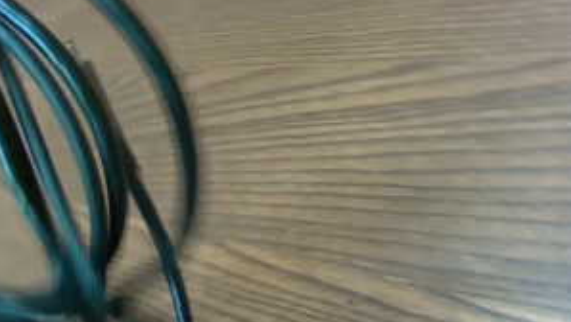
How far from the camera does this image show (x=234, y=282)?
12.79 inches

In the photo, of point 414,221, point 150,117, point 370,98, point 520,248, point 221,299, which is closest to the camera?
point 520,248

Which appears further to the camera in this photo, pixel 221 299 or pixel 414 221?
pixel 221 299

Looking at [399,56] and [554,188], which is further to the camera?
[399,56]

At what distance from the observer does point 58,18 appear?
2.149 ft

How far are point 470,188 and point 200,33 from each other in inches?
10.55

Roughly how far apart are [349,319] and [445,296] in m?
0.044

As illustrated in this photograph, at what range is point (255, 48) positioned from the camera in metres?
0.429

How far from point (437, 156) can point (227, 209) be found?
0.123m

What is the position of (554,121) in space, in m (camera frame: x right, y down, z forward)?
(0.114, -0.016, 0.281)

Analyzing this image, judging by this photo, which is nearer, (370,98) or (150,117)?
(370,98)

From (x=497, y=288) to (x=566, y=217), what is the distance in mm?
38

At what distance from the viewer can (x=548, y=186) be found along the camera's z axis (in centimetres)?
26.5

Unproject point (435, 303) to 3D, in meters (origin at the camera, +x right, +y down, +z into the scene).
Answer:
(0.062, 0.060, 0.261)

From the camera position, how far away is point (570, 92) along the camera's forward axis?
285 mm

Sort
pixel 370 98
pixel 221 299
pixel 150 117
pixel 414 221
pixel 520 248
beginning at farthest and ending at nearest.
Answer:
pixel 150 117 > pixel 370 98 > pixel 221 299 > pixel 414 221 > pixel 520 248

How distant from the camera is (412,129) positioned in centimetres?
31.9

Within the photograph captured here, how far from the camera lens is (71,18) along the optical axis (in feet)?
2.071

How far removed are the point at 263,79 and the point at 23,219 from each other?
227 millimetres

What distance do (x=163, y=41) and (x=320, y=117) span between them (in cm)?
19.9

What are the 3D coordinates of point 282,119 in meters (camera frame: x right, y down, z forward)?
(-0.003, -0.024, 0.375)

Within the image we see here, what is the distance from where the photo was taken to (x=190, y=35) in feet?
1.593

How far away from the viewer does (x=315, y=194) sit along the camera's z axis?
1.079 ft
